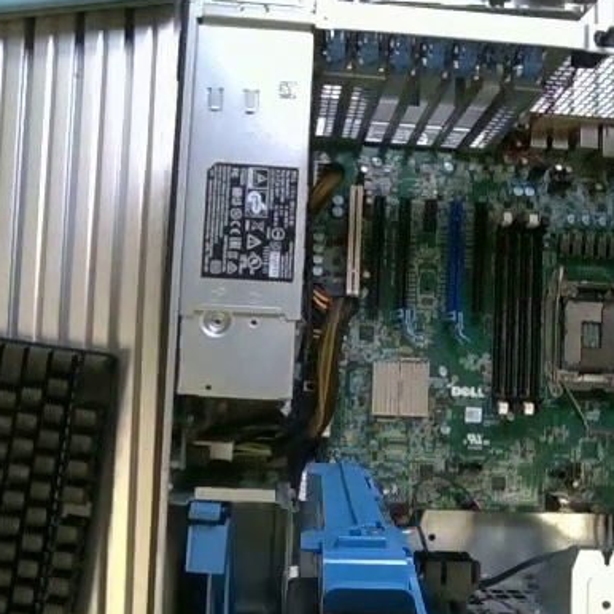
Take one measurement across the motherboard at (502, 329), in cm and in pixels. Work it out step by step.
Physical span: about 28.8 cm
Opposite edges: (501, 151), (504, 509)
Apparent span = sqrt((504 - 501)^2 + (509 - 151)^2) = 358 px
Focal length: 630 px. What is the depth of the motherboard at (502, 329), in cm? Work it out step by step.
Depth = focal length * physical span / apparent span = 630 * 28.8 / 358 = 50.7 cm
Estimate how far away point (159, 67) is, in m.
0.514
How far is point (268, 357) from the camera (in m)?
0.342
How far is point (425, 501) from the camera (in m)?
0.489
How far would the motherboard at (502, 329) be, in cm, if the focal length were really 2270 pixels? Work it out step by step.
Depth = focal length * physical span / apparent span = 2270 * 28.8 / 358 = 182.6 cm
